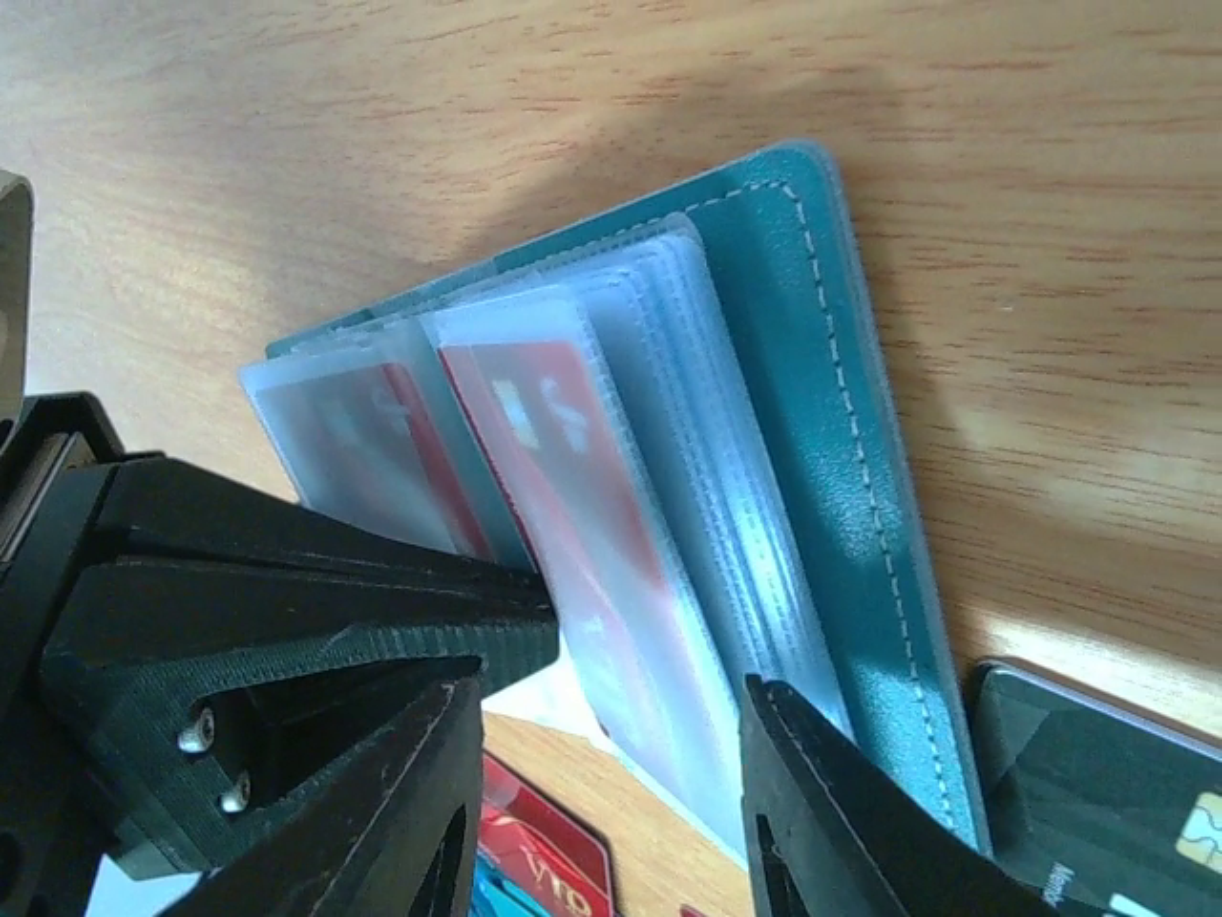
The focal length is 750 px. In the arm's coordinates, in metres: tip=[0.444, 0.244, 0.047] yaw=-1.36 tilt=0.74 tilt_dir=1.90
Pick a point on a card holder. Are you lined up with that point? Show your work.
Card holder: pixel (770, 211)
Going straight down, the gripper lands at: (680, 657)
Offset right in the image ≈ -0.001 m
Offset up in the image ≈ 0.059 m
Image right, in the arm's axes = (cos(yaw), sin(yaw)) = (cos(-1.36), sin(-1.36)) = (0.209, -0.978)
Image up, in the arm's axes = (-sin(yaw), cos(yaw)) = (0.978, 0.209)
Move = offset right · image right + offset up · image up = -0.001 · (0.209, -0.978) + 0.059 · (0.978, 0.209) = (0.057, 0.013) m
Target = tip + move = (0.444, 0.244) + (0.057, 0.013) = (0.501, 0.257) m
Length of the move = √(0.057² + 0.013²) = 0.058 m
Lined up (within 0.02 m)? 0.058 ≥ 0.02, so no
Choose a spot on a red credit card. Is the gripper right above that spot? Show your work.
Red credit card: pixel (548, 854)
Going straight down, the gripper lands at: (680, 657)
Offset right in the image ≈ -0.056 m
Offset up in the image ≈ -0.133 m
Image right, in the arm's axes = (cos(yaw), sin(yaw)) = (cos(-1.36), sin(-1.36)) = (0.209, -0.978)
Image up, in the arm's axes = (-sin(yaw), cos(yaw)) = (0.978, 0.209)
Move = offset right · image right + offset up · image up = -0.056 · (0.209, -0.978) + (-0.133) · (0.978, 0.209) = (-0.142, 0.027) m
Target = tip + move = (0.444, 0.244) + (-0.142, 0.027) = (0.302, 0.271) m
Length of the move = √((-0.142)² + 0.027²) = 0.145 m
Lined up (within 0.02 m)? 0.145 ≥ 0.02, so no
